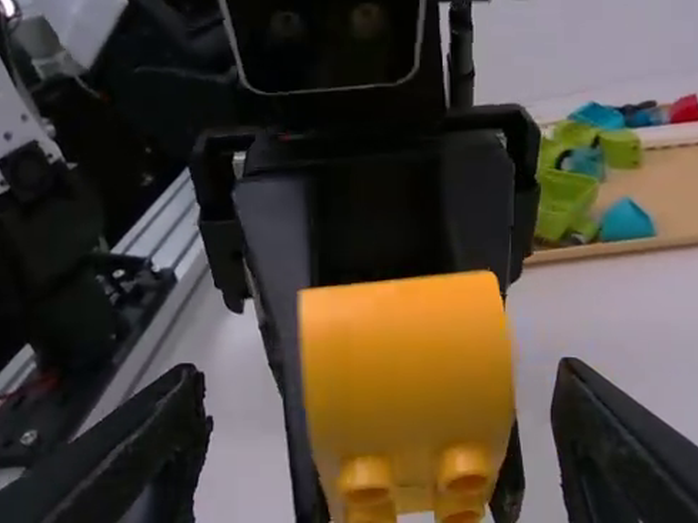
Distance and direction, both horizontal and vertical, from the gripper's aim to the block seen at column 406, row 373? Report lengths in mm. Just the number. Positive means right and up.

(+4, +12)

